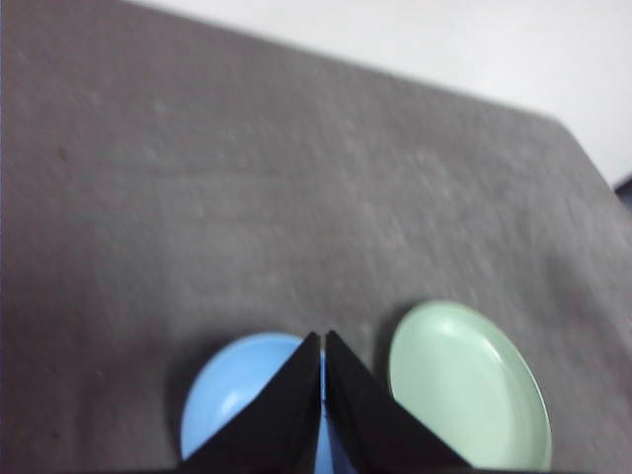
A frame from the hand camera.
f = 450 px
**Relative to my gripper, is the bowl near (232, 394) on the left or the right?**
left

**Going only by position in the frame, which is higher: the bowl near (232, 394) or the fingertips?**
The fingertips.

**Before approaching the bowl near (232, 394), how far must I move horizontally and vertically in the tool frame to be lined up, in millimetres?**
72 left and 167 down

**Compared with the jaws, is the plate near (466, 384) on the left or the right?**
right

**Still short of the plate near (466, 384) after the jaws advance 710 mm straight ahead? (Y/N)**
N.

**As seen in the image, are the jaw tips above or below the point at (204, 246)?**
Below.

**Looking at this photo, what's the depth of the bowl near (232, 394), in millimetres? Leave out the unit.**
351

